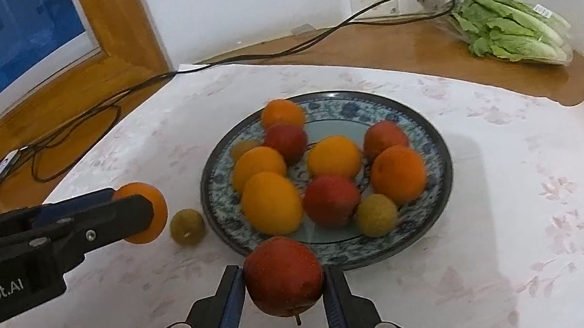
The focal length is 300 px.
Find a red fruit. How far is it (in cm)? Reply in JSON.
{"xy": [283, 274], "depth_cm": 10.6}
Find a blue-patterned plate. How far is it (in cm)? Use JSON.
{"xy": [346, 114], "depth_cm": 25.2}
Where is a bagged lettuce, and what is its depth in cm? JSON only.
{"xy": [511, 30], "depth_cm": 28.1}
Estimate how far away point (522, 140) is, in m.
0.199
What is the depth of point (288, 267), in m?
0.108
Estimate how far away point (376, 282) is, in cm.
15.7
